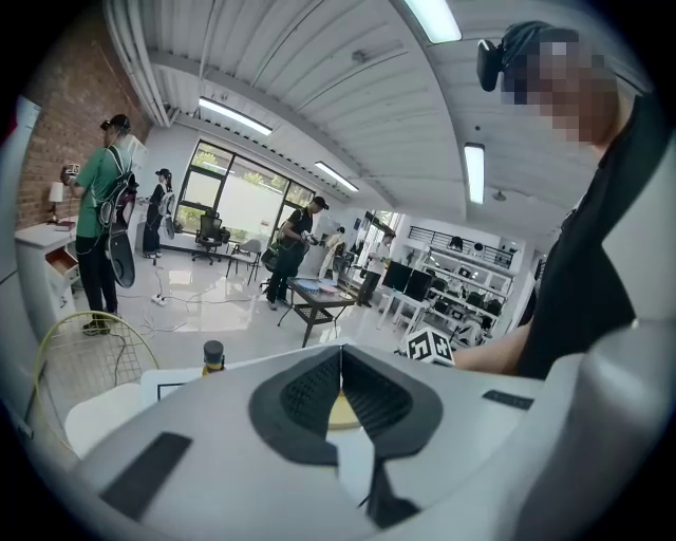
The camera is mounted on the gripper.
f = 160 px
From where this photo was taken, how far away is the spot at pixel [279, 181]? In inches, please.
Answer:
Roughly 154.1 in
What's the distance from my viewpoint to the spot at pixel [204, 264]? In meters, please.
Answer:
Roughly 2.655 m
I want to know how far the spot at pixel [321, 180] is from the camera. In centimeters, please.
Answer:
Roughly 429.2 cm
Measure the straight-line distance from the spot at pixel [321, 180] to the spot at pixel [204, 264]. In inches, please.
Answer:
Roughly 146.4 in
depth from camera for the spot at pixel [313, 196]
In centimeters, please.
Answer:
Roughly 467.6 cm
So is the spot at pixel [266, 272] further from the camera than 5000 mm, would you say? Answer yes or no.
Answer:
No
